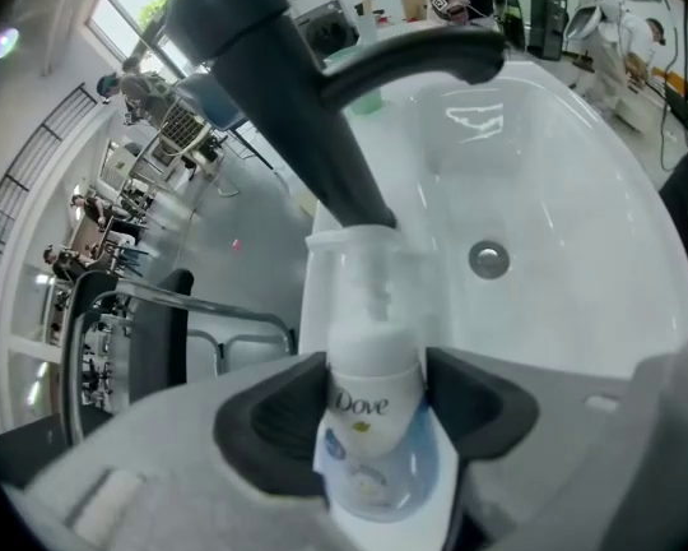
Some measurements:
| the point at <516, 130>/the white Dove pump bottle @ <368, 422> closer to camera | The white Dove pump bottle @ <368, 422> |
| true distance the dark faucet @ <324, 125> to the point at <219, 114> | 1.317 meters |
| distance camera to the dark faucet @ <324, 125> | 0.068 meters |
